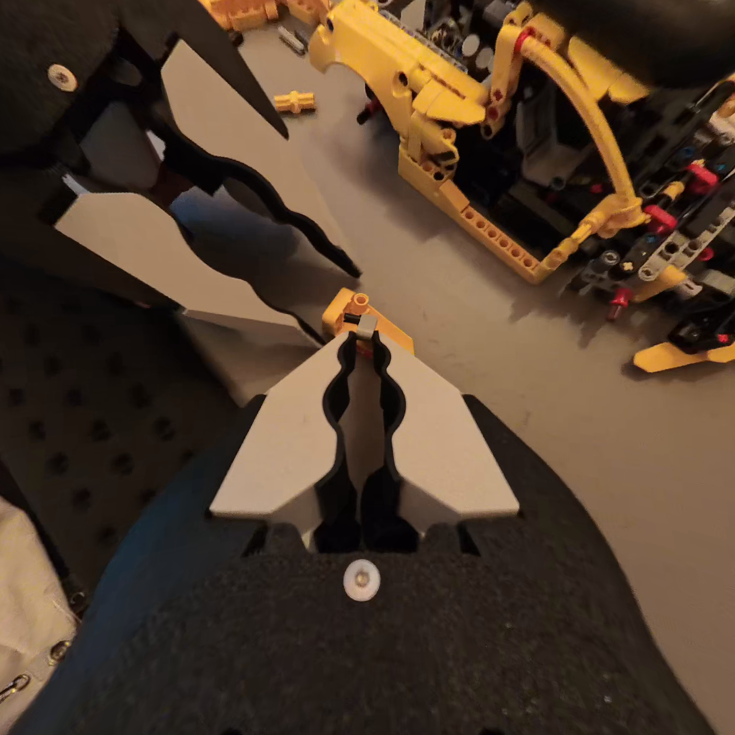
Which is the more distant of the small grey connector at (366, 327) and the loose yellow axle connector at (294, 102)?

the loose yellow axle connector

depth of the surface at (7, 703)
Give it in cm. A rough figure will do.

15 centimeters

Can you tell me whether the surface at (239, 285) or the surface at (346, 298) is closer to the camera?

the surface at (239, 285)

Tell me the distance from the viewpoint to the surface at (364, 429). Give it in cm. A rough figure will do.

16 centimeters

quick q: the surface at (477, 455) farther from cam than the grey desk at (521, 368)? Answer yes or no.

no

